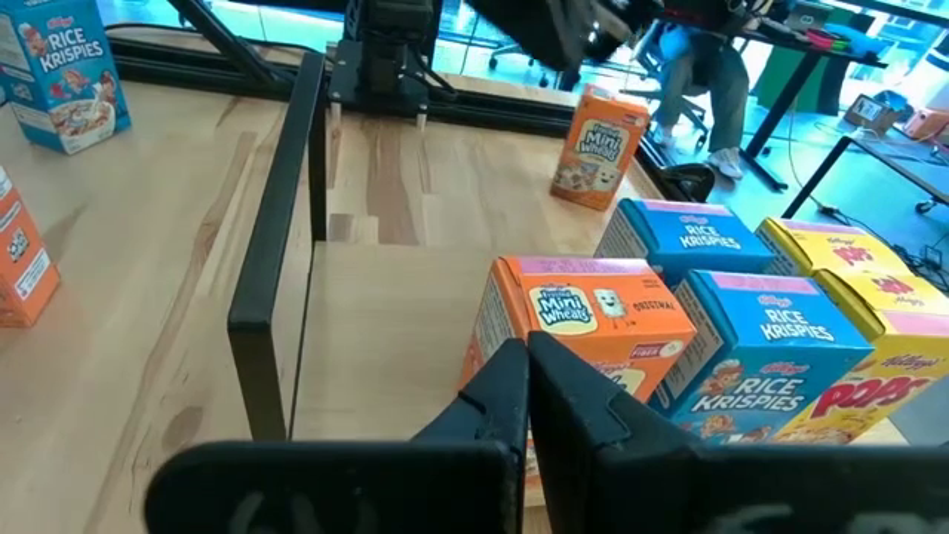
### What's the end-to-end length of the orange box near 611,119? Answer in a sentence.
The maximum extent of the orange box near 611,119 is roughly 12.6 centimeters.

### I need the width of the orange box near 611,119. Answer in a sentence.
The orange box near 611,119 measures 7.3 centimeters across.

